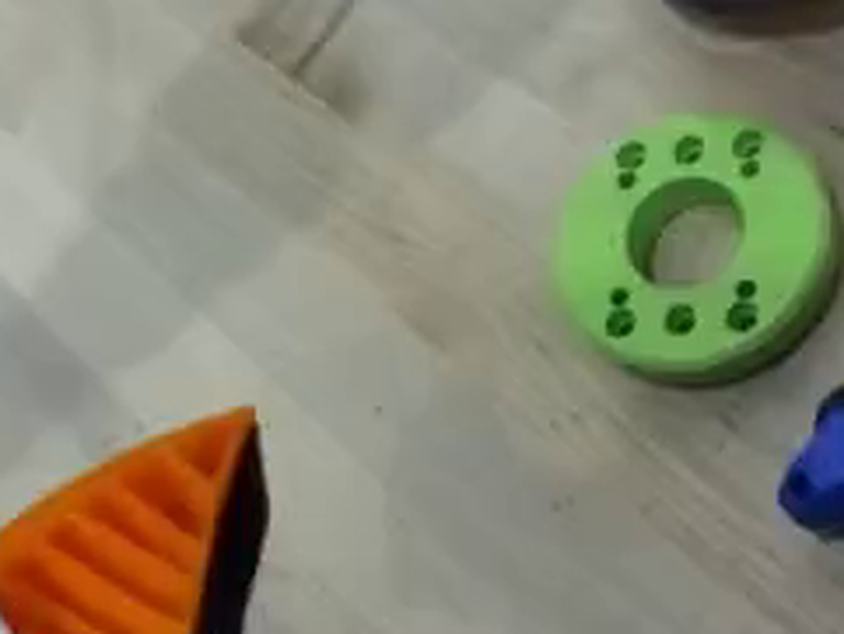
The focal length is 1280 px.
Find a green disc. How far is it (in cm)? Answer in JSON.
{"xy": [695, 334], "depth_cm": 38.3}
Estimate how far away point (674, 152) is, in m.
0.407
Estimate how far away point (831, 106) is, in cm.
41.3
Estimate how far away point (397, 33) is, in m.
0.490
